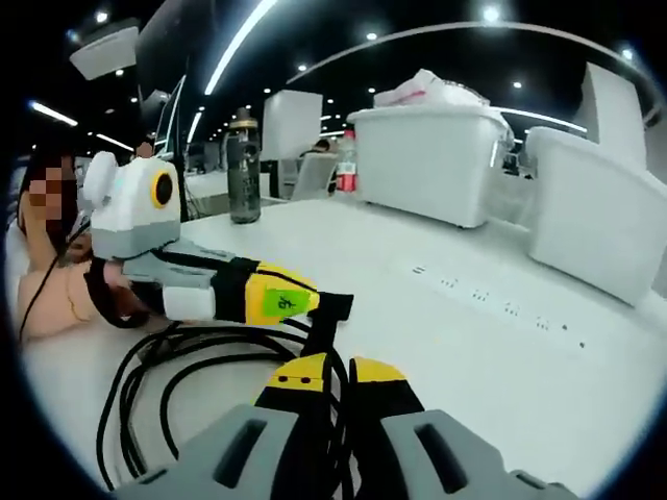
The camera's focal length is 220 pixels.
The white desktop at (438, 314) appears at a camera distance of 179 mm.
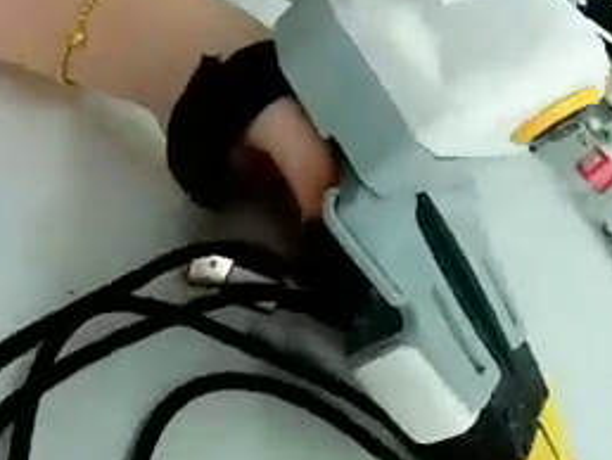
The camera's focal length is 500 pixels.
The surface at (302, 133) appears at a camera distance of 122 mm.
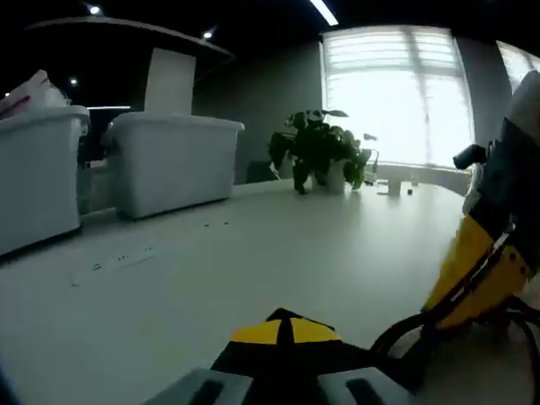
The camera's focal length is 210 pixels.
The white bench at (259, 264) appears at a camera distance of 205 mm.
